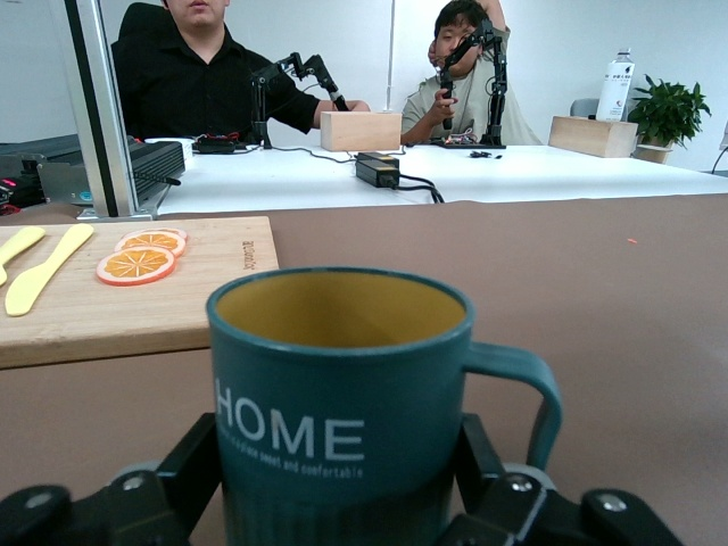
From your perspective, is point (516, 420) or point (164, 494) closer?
point (164, 494)

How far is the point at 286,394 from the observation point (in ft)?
0.34

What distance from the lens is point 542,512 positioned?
0.332 ft

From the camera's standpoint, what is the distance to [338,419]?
104mm

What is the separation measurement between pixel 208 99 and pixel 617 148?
1139 mm

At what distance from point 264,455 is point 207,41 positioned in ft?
4.33

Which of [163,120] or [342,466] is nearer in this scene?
[342,466]

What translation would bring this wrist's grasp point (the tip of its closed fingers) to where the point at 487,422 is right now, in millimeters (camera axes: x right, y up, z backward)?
(73, -13, -65)

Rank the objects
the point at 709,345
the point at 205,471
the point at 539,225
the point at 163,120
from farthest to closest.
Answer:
1. the point at 163,120
2. the point at 539,225
3. the point at 709,345
4. the point at 205,471

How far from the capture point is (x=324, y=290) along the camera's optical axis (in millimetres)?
160

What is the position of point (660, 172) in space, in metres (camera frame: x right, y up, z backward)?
(0.681, 0.246, -1.017)

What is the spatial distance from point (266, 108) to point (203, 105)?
173 millimetres

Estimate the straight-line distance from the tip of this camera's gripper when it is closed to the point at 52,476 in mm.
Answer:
129

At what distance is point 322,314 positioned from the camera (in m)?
0.16

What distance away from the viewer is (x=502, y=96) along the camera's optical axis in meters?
1.24

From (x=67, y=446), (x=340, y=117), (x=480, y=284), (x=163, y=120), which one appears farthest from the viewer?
(x=163, y=120)

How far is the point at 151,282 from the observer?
1.083 feet

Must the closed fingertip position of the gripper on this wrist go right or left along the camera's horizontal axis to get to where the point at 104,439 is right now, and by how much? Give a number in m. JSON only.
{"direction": "left", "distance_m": 0.115}

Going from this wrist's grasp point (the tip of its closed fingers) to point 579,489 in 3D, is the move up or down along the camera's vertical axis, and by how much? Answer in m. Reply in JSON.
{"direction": "down", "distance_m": 0.031}

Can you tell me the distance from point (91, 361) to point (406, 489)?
0.23m

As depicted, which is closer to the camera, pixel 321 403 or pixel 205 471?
pixel 321 403

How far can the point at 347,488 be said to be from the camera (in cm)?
10.9

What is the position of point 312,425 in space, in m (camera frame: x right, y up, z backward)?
(-0.013, -0.035, -0.105)

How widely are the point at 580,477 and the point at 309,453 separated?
15.0cm

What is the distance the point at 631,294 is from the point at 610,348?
0.11 meters

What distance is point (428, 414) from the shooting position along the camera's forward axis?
11.3 cm

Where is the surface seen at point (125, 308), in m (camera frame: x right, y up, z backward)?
(-0.162, -0.021, -0.293)
